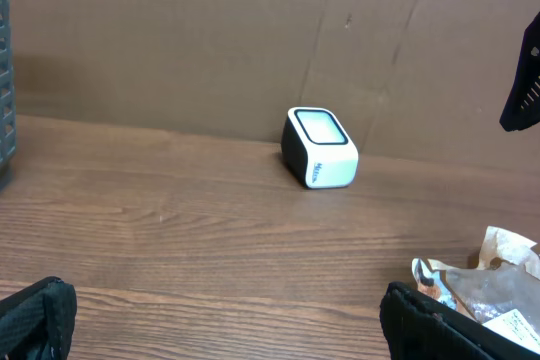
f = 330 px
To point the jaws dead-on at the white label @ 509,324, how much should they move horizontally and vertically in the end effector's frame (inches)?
right 9.2 in, down 5.9 in
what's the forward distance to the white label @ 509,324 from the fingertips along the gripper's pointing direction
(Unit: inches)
~4.5 in
